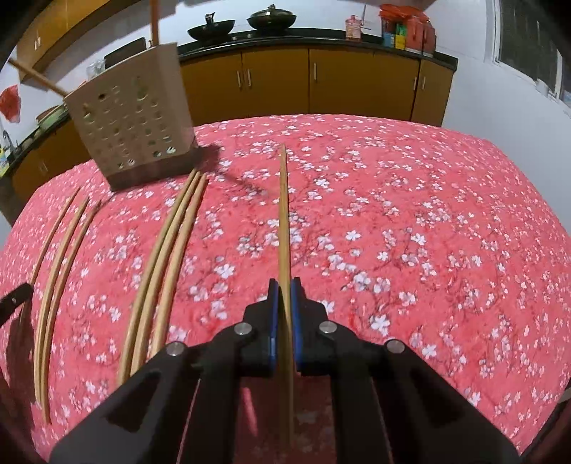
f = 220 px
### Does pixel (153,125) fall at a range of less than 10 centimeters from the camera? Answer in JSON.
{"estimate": false}

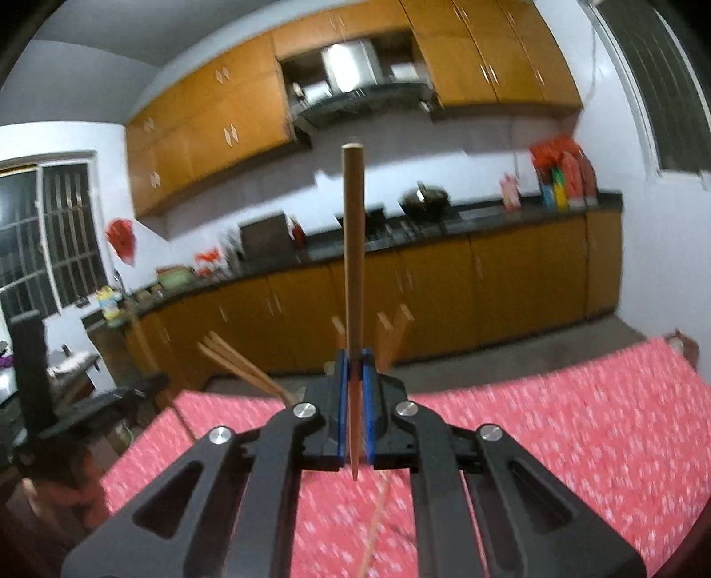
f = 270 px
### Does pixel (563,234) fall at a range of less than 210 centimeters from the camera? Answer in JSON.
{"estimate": true}

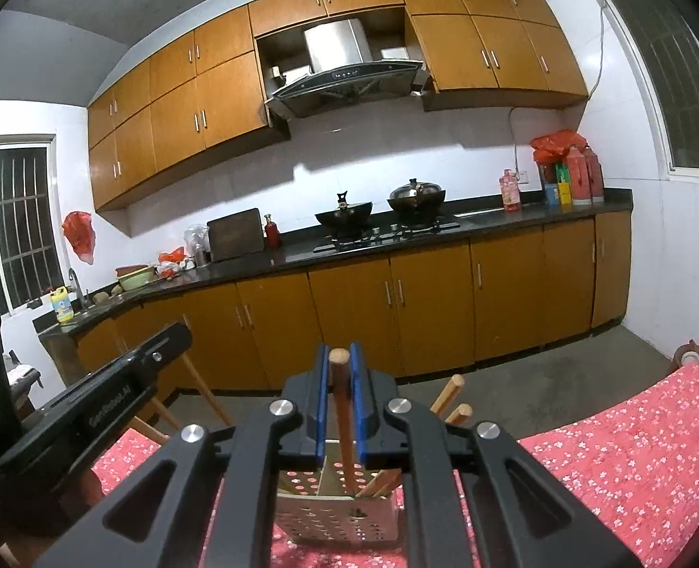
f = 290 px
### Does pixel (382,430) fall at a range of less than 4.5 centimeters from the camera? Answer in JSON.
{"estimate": false}

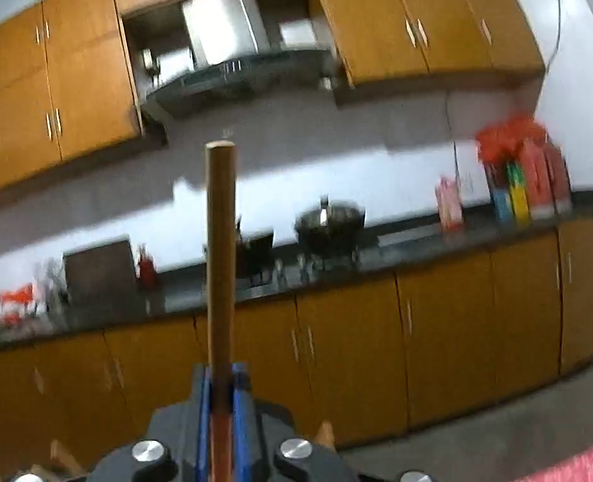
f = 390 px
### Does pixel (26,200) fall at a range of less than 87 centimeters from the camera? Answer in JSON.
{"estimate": false}

